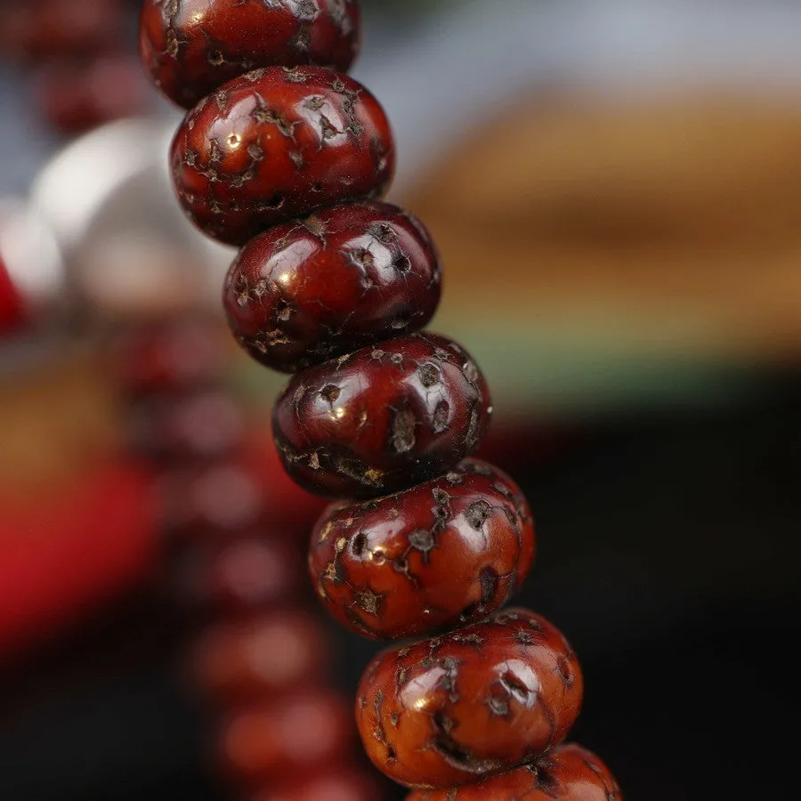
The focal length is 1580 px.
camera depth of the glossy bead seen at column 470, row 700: 69 mm
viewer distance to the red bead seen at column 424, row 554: 69 mm
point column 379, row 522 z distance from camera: 70 mm
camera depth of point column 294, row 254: 69 mm
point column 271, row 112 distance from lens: 69 mm
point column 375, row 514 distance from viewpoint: 71 mm
